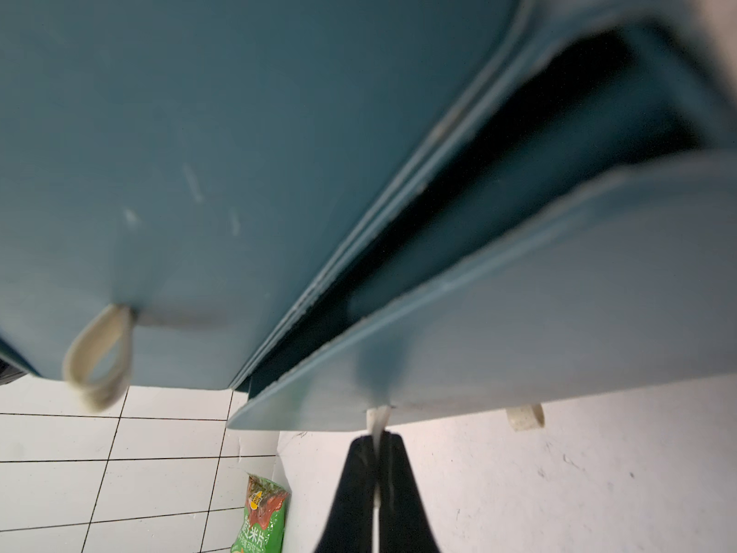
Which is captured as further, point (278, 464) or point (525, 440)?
point (278, 464)

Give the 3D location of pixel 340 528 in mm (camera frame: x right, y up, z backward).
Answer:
(-5, -46, -61)

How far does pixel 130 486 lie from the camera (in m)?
0.53

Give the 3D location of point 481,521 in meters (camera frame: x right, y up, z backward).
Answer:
(0.068, -0.137, -0.184)

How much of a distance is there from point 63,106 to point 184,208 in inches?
0.58

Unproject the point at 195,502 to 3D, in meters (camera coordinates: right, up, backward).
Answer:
(-0.308, -0.376, -0.562)

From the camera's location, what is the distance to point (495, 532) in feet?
0.57

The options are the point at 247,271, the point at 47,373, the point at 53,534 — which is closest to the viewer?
the point at 247,271

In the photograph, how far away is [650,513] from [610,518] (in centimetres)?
1.7

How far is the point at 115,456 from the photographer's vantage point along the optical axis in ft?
1.74

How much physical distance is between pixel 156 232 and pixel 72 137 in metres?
0.01

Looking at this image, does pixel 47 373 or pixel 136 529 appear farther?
pixel 136 529

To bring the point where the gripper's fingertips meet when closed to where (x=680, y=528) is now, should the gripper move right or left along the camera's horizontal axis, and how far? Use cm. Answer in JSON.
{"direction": "right", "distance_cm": 11.2}

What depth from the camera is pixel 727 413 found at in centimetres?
10.7

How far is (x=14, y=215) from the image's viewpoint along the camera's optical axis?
45 mm

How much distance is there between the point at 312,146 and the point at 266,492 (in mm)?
592

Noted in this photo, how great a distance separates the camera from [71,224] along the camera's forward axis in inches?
1.81

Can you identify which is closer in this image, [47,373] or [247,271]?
[247,271]

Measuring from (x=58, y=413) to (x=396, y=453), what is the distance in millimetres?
682

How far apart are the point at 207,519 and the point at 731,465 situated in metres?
0.71

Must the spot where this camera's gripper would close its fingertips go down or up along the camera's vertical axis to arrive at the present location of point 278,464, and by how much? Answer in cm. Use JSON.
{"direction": "down", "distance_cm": 26.8}

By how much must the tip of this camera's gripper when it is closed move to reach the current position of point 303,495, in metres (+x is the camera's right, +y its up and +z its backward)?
(-0.093, -0.233, -0.339)

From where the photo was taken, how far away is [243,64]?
0.03 m

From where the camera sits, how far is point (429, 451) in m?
0.24

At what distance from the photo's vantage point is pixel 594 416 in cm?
14.3

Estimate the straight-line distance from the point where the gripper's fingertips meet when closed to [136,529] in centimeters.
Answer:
66.9

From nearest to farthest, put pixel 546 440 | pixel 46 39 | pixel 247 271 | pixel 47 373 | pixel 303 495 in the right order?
pixel 46 39
pixel 247 271
pixel 47 373
pixel 546 440
pixel 303 495
